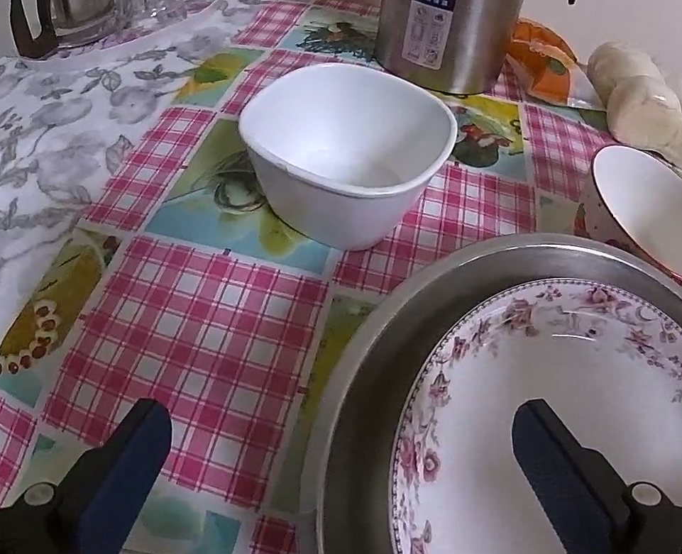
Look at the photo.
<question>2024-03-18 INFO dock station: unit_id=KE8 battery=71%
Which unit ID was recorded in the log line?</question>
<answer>KE8</answer>
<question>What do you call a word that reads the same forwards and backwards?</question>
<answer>A palindrome</answer>
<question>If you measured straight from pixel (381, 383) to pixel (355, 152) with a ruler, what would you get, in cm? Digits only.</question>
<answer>18.0</answer>
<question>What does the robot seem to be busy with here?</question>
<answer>It seems to be handling dishes on a table, with a plate sitting in a metal basin.</answer>
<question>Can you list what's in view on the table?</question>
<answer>There is a white bowl, a flower-patterned plate in a metal basin, another bowl with a red rim, a metal container, an orange packet, some pale rounded items and part of a glass vessel, all on patterned table coverings.</answer>
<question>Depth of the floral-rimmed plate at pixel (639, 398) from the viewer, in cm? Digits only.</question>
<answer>17.3</answer>
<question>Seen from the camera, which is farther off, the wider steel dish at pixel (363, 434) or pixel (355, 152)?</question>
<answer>pixel (355, 152)</answer>
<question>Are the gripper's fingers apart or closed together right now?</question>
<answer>Open, fingers apart</answer>
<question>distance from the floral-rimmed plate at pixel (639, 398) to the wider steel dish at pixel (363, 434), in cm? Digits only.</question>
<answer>14.5</answer>
